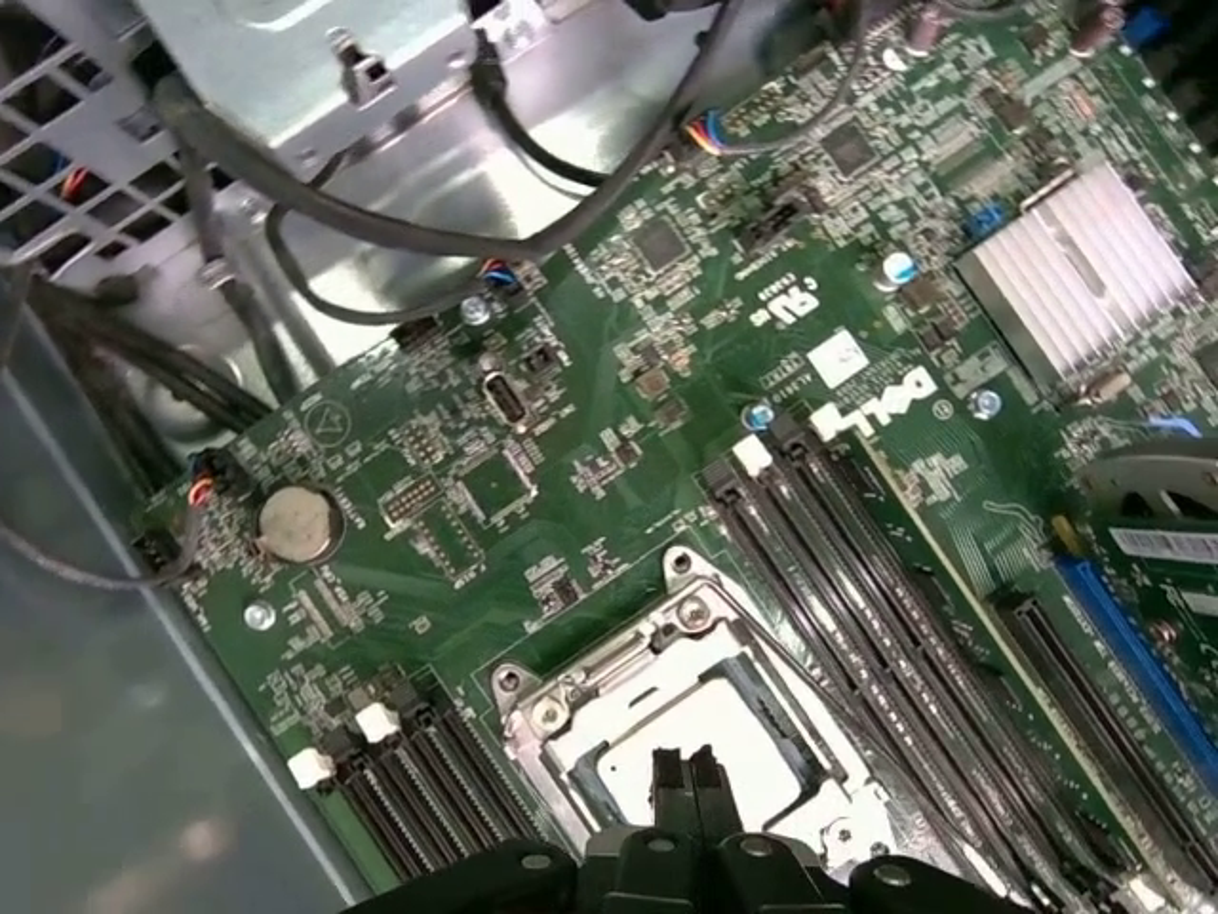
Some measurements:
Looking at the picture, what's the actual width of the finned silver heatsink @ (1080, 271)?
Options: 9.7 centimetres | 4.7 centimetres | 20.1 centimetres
4.7 centimetres
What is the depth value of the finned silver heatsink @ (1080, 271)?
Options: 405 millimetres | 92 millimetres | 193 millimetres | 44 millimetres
193 millimetres
